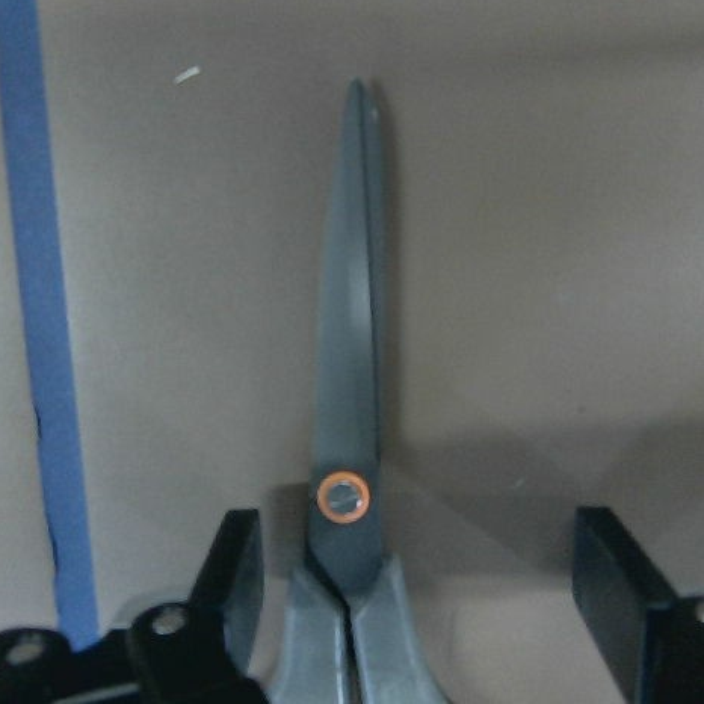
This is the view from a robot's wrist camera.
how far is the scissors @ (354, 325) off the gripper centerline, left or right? Left: 1.4 centimeters
